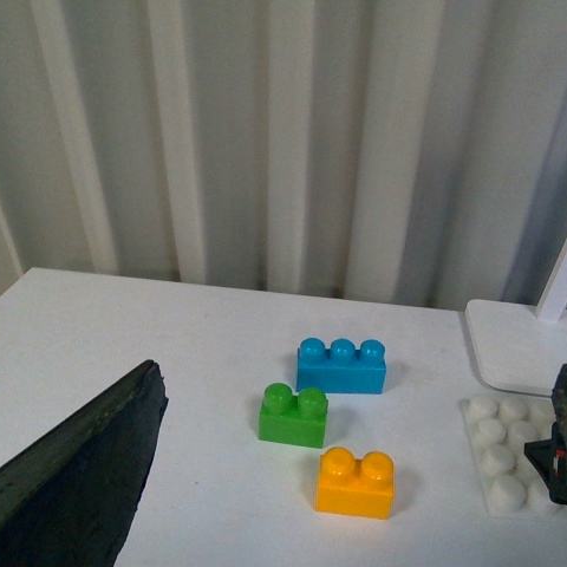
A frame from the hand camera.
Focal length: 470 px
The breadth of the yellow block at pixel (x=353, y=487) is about 6.2 cm.
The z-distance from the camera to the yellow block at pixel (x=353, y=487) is 38.2 cm.
